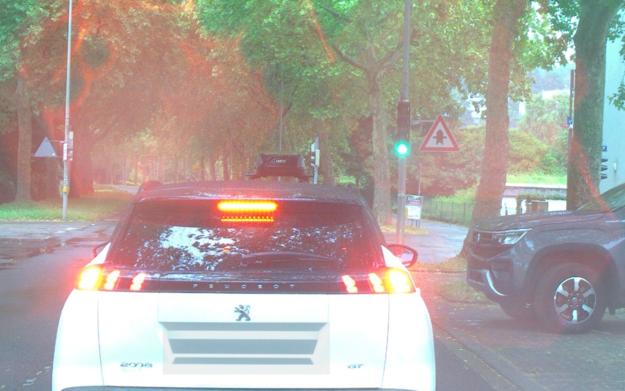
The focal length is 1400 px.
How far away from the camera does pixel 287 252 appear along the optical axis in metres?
6.00

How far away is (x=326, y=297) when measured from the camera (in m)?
5.97

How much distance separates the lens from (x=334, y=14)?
161 ft

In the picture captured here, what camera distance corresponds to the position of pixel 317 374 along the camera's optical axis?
19.5ft

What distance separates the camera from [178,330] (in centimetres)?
594

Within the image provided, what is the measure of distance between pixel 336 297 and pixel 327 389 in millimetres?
396

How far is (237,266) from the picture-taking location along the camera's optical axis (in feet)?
19.7

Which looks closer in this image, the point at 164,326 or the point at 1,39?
the point at 164,326

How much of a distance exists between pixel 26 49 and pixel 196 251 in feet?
163

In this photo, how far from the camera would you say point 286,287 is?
597 cm

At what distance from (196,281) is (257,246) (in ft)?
1.00

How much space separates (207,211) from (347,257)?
63 centimetres

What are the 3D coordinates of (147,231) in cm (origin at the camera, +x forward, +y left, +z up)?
(603, 71, -15)

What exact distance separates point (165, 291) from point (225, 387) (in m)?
0.48

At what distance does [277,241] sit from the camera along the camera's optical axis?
601cm

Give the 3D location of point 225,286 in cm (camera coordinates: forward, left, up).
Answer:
(597, 37, -39)

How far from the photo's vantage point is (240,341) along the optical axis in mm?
5997

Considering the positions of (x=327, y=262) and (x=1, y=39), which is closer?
(x=327, y=262)

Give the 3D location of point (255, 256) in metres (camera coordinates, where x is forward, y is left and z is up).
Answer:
(5.97, 0.24, -0.26)

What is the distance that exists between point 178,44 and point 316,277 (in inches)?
2738
